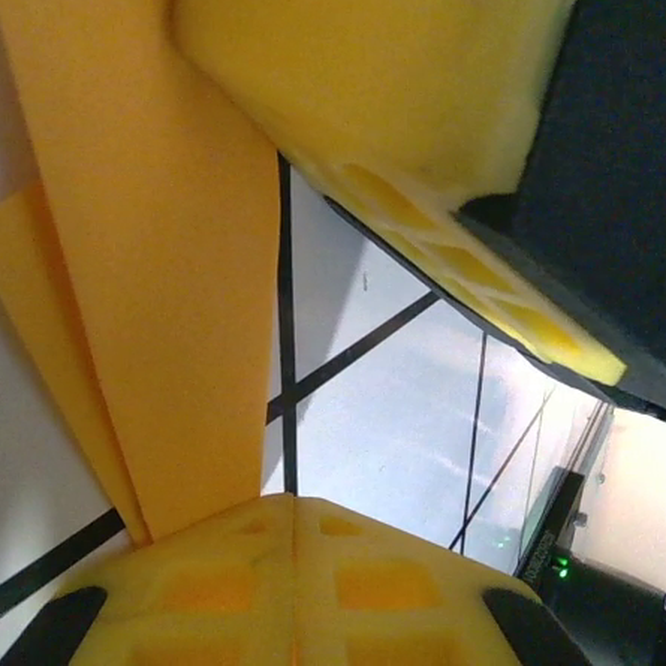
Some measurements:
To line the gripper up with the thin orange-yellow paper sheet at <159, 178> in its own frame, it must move 57 millimetres up.
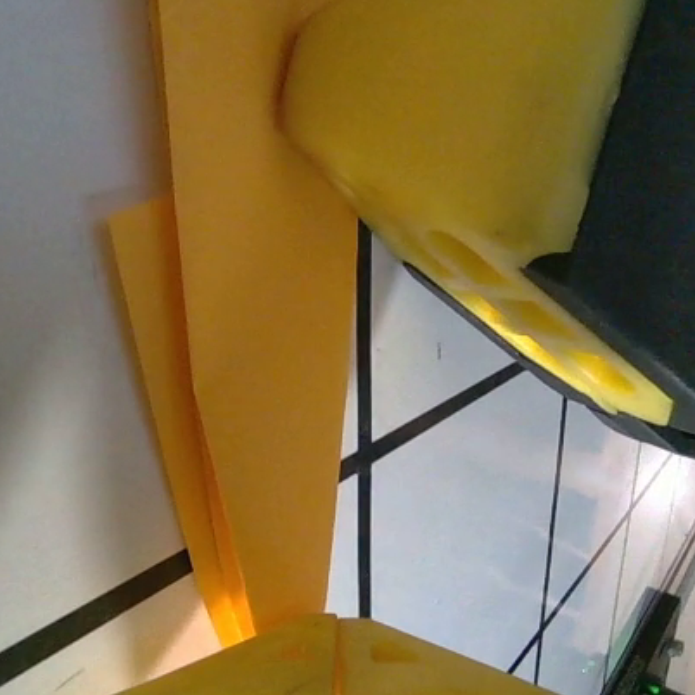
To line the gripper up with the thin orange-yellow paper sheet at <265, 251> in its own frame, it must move 51 millimetres up.
